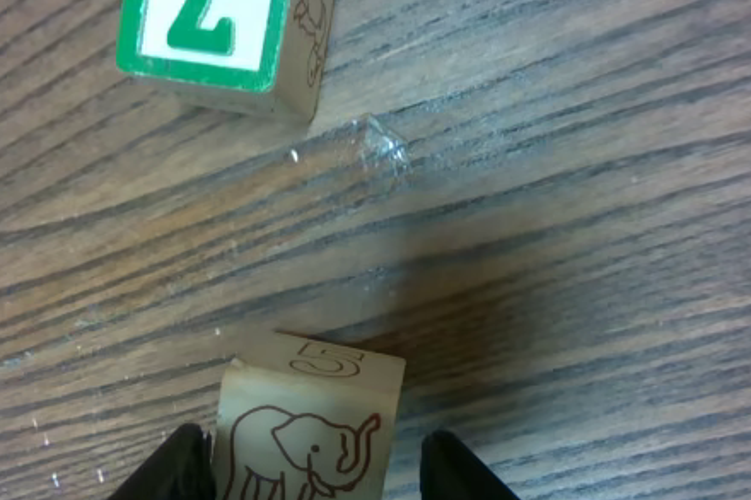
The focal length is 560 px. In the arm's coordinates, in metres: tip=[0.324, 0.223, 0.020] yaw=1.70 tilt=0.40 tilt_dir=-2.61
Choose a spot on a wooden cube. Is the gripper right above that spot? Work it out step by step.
Wooden cube: pixel (309, 391)
Where the gripper would land: (328, 456)
Error right in the picture: about -0.002 m
Error up in the picture: about 0.013 m
Picture right, in the arm's axes = (cos(yaw), sin(yaw)) = (cos(1.70), sin(1.70)) = (-0.129, 0.992)
Picture up, in the arm's axes = (-sin(yaw), cos(yaw)) = (-0.992, -0.129)
Move = error right * picture right + error up * picture up = -0.002 * (-0.129, 0.992) + 0.013 * (-0.992, -0.129) = (-0.013, -0.004) m
Goal = tip + move = (0.324, 0.223) + (-0.013, -0.004) = (0.311, 0.219) m
Length of the move = sqrt((-0.013)^2 + (-0.004)^2) = 0.014 m
Lined up (within 0.02 m)? 0.014 < 0.02, so yes
